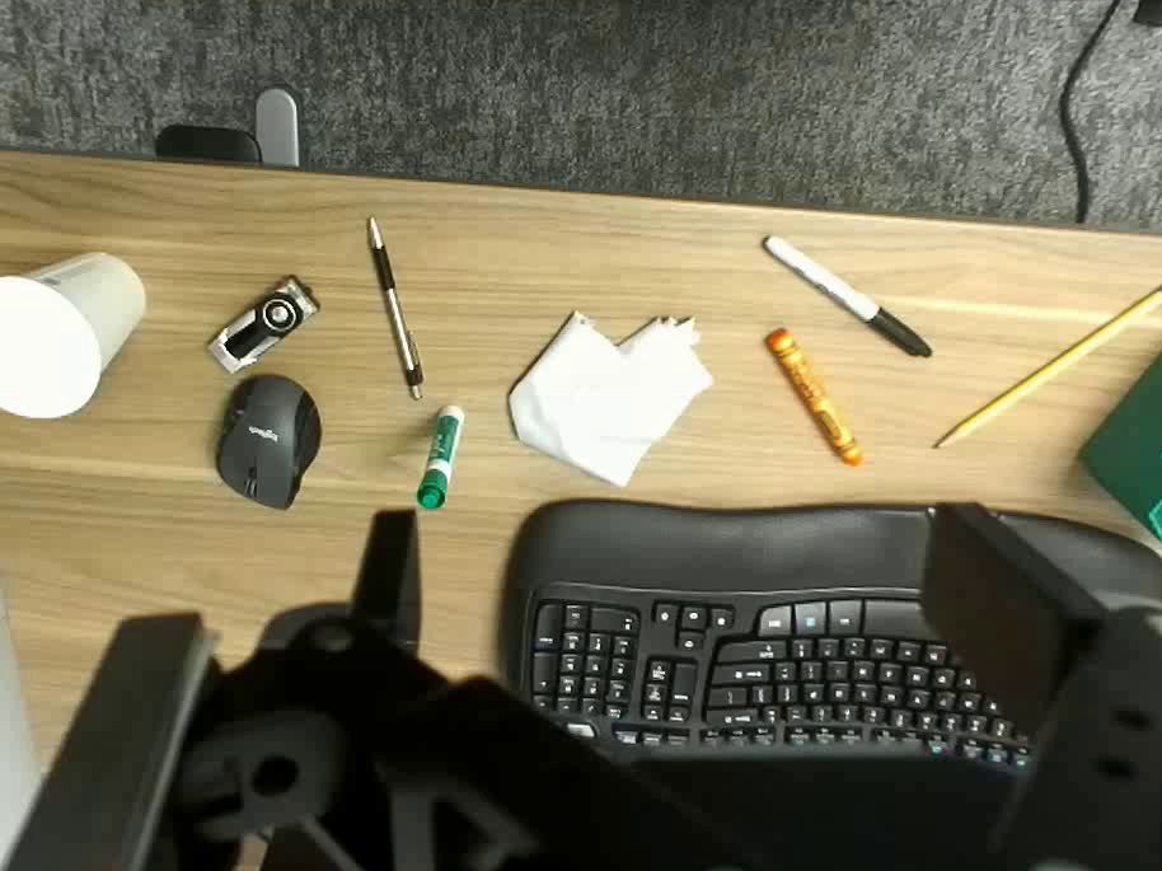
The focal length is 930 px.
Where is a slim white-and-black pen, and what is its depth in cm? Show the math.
Location: (846, 293)
Edge pixels: (766, 238), (930, 355)
Size in pixels = √((930 - 766)² + (355 - 238)²) = 201 px
True size ≈ 14.0 cm
Distance from the camera = focal length × true size / size in pixels = 930 × 14.0 / 201 = 64.8 cm
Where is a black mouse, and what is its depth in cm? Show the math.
Location: (268, 439)
Edge pixels: (238, 493), (294, 382)
Size in pixels = √((294 - 238)² + (493 - 382)²) = 124 px
True size ≈ 9.0 cm
Distance from the camera = focal length × true size / size in pixels = 930 × 9.0 / 124 = 67.5 cm
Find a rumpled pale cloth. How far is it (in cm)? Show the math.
Location: (603, 403)
Edge pixels: (553, 458), (667, 318)
Size in pixels = √((667 - 553)² + (458 - 318)²) = 181 px
True size ≈ 12.9 cm
Distance from the camera = focal length × true size / size in pixels = 930 × 12.9 / 181 = 66.3 cm
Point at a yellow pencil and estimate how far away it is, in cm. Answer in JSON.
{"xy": [1062, 360], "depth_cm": 63.0}
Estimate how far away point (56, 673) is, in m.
0.817
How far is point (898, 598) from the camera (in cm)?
67.8
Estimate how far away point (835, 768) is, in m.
0.095
